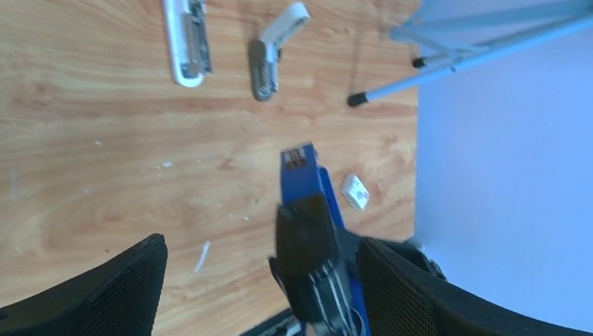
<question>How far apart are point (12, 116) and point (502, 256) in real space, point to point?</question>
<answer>32.2 inches.</answer>
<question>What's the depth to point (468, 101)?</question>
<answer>31.7 inches.</answer>
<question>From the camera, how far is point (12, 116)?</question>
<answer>10.9 inches.</answer>
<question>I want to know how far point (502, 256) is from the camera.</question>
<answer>31.7 inches.</answer>
